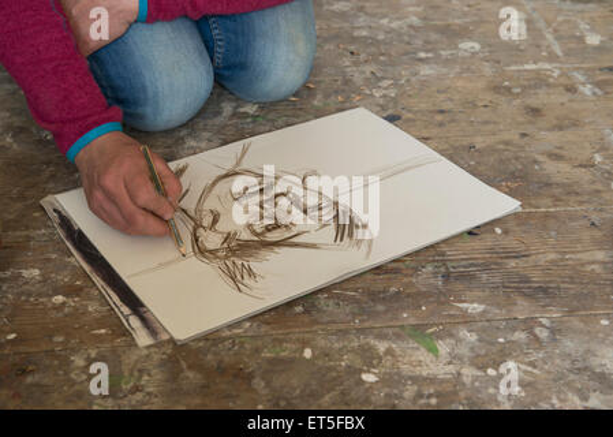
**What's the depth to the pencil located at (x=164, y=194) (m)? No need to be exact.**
Looking through the camera, the pencil located at (x=164, y=194) is about 0.90 m away.

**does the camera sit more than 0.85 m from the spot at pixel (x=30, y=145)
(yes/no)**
Yes.

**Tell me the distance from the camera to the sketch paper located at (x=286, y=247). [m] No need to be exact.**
The estimated depth of the sketch paper located at (x=286, y=247) from the camera is 0.90 m.

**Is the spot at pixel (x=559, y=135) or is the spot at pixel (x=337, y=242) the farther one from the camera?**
Comparing the spot at pixel (x=337, y=242) and the spot at pixel (x=559, y=135), the more distant object is the spot at pixel (x=559, y=135).

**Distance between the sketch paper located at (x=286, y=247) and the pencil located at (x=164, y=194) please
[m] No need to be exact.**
The actual distance between the sketch paper located at (x=286, y=247) and the pencil located at (x=164, y=194) is close to 0.13 m.

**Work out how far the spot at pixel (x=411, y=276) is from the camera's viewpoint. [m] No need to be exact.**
In camera coordinates, the spot at pixel (x=411, y=276) has a depth of 0.89 m.

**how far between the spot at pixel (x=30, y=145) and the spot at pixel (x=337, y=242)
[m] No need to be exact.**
The distance from the spot at pixel (x=30, y=145) to the spot at pixel (x=337, y=242) is 0.43 m.

